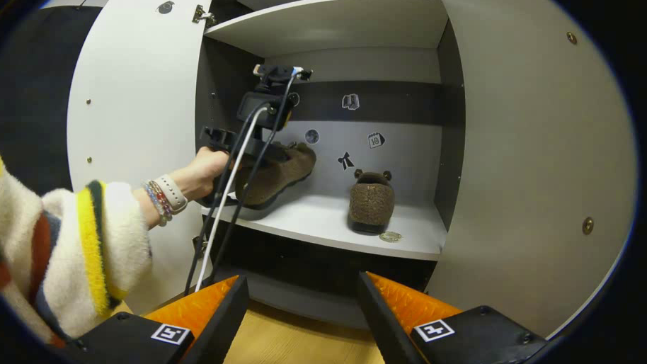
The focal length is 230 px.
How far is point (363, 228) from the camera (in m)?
0.349
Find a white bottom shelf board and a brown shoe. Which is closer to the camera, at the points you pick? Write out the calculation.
White bottom shelf board: pixel (306, 217), depth ≈ 41.4 cm
Brown shoe: pixel (372, 189), depth ≈ 32.6 cm
Comparison: 32.6 < 41.4
Closer to the camera: brown shoe
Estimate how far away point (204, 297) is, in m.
0.107
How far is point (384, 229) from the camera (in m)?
0.354
